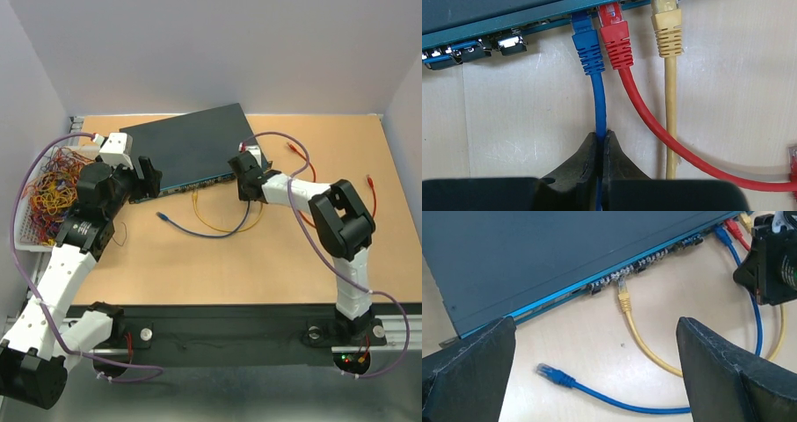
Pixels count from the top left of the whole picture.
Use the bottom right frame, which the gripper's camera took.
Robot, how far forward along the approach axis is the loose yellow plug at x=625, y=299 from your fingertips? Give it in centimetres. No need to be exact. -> approx. 17 centimetres
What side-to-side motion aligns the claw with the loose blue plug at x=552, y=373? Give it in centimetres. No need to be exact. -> left 6 centimetres
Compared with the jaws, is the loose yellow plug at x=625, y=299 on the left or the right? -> right
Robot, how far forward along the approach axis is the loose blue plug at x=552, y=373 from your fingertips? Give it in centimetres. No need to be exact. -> approx. 8 centimetres
